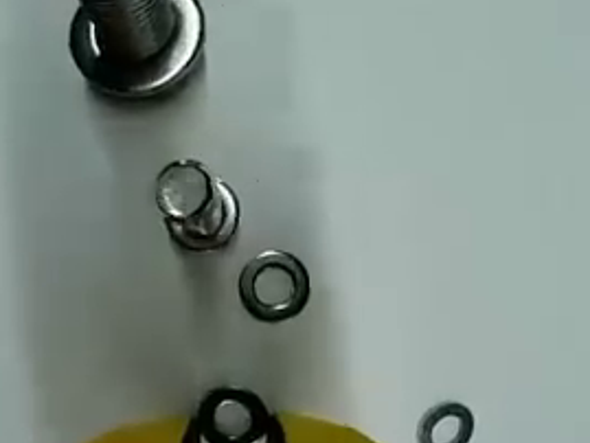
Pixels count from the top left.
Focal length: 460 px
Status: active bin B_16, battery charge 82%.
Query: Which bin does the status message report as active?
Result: The active bin is B_16.
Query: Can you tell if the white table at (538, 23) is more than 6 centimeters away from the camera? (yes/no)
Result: yes
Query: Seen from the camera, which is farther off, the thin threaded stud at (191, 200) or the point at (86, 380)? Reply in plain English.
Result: Between the thin threaded stud at (191, 200) and the point at (86, 380), the object deeper in the scene is the point at (86, 380).
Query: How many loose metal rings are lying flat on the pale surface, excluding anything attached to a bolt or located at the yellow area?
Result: There are two loose metal rings lying flat on the pale surface.
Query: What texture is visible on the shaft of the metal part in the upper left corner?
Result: Ridged screw threads
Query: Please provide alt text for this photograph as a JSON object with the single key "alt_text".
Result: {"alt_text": "Metal fasteners and rings on a pale surface, with a yellow object at the bottom edge."}
